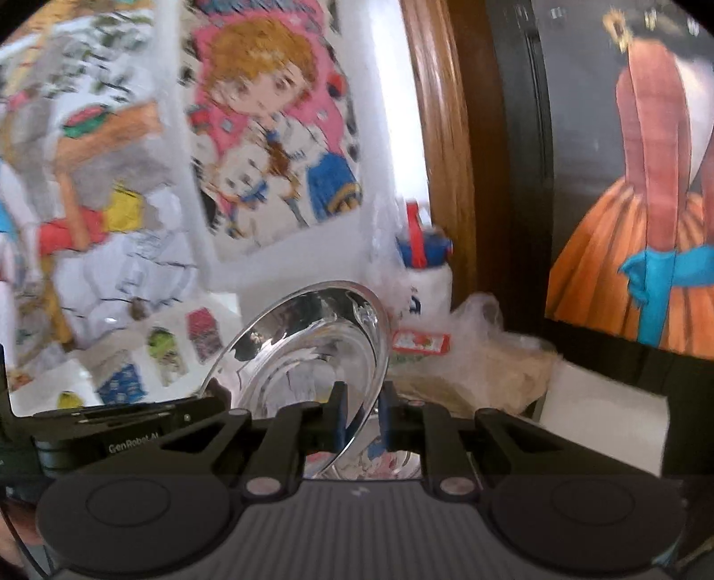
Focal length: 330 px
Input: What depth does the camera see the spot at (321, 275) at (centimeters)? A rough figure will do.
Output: 47
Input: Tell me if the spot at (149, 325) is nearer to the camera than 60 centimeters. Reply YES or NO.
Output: YES
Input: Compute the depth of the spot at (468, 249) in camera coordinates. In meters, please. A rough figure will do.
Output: 0.52
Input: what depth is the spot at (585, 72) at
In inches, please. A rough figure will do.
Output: 15
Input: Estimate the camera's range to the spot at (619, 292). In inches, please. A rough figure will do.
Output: 22
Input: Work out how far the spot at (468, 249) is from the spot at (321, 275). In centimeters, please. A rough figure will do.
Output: 25
